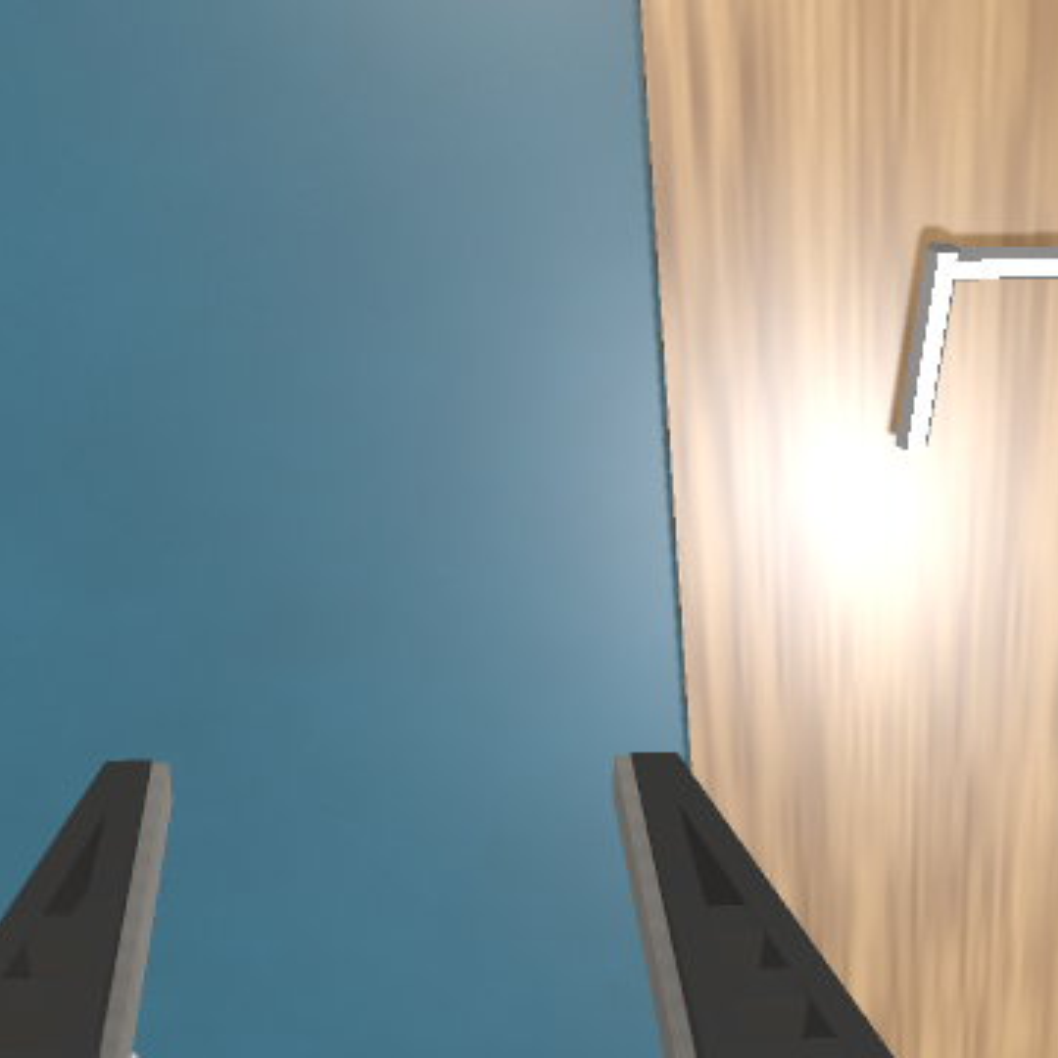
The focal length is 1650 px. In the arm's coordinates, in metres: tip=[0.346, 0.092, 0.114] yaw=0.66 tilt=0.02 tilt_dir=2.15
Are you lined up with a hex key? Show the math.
Hex key: pixel (1056, 265)
Going straight down, the gripper lands at: (381, 256)
Error right in the image ≈ 0.092 m
Error up in the image ≈ -0.001 m
Image right, in the arm's axes = (cos(yaw), sin(yaw)) = (cos(0.66), sin(0.66)) = (0.790, 0.613)
Image up, in the arm's axes = (-sin(yaw), cos(yaw)) = (-0.613, 0.790)
Move = error right × image right + error up × image up = 0.092 × (0.790, 0.613) + (-0.001) × (-0.613, 0.790) = (0.073, 0.056) m
Target = tip + move = (0.346, 0.092) + (0.073, 0.056) = (0.419, 0.148) m
Distance to move = √(0.073² + 0.056²) = 0.092 m
Lined up (within 0.02 m)? 0.092 ≥ 0.02, so no
